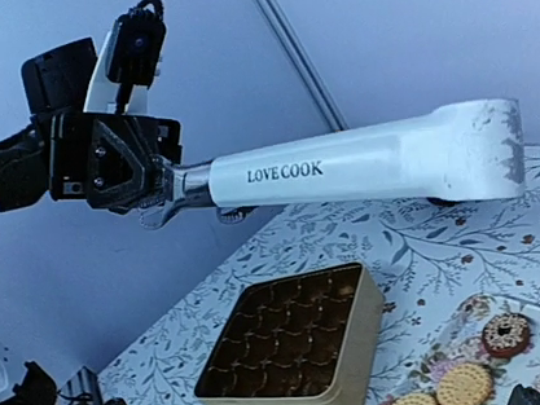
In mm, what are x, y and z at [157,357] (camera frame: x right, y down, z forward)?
(-183, 246, 662)

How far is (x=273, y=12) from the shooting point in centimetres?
85.4

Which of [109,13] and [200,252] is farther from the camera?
[200,252]

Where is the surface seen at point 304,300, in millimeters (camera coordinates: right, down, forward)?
(41, 117, 514)

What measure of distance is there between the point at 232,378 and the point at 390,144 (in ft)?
1.333

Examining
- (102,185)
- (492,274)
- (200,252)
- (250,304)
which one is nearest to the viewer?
(102,185)

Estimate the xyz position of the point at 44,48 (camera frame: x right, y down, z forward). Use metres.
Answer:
(-0.402, -0.266, 0.680)

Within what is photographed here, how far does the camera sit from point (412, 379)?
36.8 cm

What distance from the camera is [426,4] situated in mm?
571

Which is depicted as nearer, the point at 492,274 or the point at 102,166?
the point at 102,166

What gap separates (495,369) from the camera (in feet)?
1.081

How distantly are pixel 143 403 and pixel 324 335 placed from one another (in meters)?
0.322

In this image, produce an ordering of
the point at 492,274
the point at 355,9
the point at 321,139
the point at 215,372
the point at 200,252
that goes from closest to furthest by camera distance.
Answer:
the point at 321,139 → the point at 492,274 → the point at 215,372 → the point at 355,9 → the point at 200,252

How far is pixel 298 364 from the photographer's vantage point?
0.416 m

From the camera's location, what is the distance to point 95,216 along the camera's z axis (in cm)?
75.8

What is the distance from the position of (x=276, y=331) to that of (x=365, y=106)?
1.782ft

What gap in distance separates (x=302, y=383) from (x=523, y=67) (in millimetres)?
487

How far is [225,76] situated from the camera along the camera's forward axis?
2.779ft

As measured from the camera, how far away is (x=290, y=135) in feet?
3.054

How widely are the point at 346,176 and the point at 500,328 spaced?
0.305 meters

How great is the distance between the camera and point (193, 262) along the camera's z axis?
85.6 centimetres

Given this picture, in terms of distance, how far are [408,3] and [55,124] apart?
53.3cm
